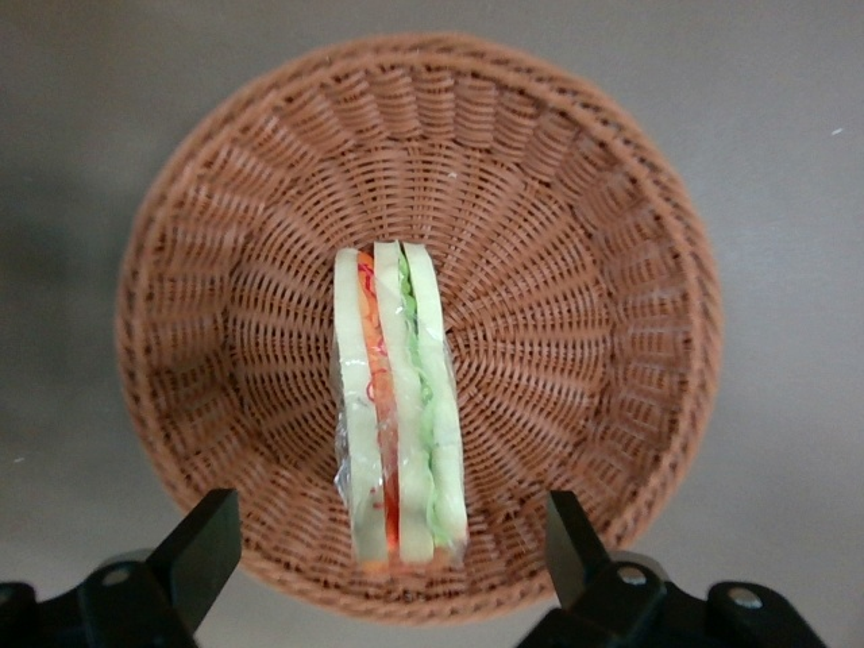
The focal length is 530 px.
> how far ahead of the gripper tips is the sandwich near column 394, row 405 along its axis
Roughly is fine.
0.06 m
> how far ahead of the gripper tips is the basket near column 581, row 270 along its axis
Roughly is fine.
0.13 m
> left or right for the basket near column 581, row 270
Right
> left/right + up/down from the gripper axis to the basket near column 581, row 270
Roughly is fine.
Right by 0.09 m and up by 0.06 m
